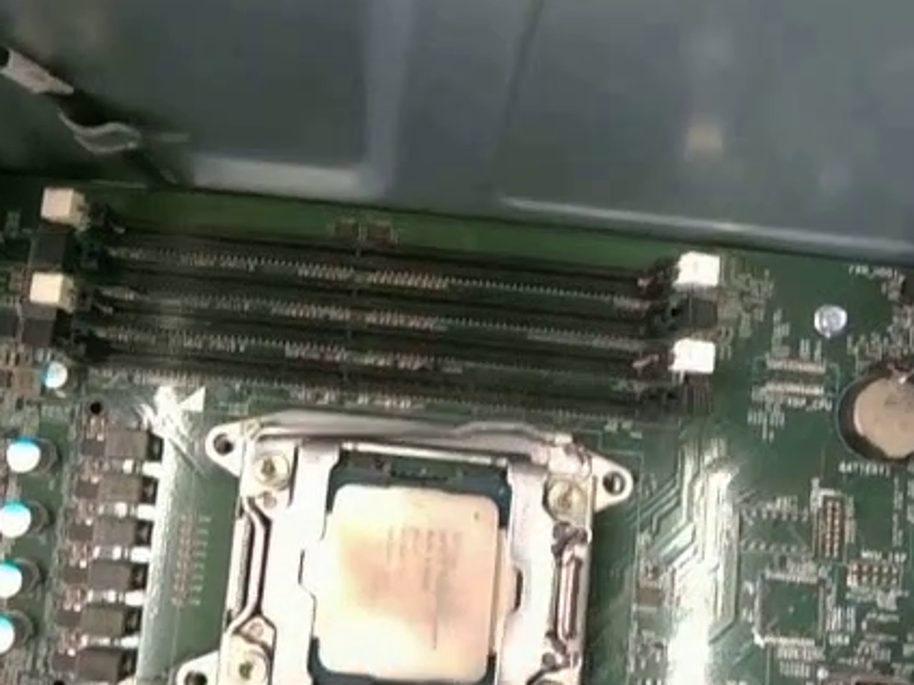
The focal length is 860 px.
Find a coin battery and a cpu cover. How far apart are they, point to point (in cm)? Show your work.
Coin battery: pixel (889, 415), depth ≈ 20.5 cm
Cpu cover: pixel (279, 534), depth ≈ 19.8 cm
Gap across the image ≈ 14.8 cm
Depth gap = 20.5 - 19.8 = 0.7 cm
Distance = sqrt(gap across the image^2 + depth gap^2) = sqrt(14.8^2 + 0.7^2) = 14.8 cm
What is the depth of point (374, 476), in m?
0.202
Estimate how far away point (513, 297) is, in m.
0.211
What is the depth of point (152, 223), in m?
0.208
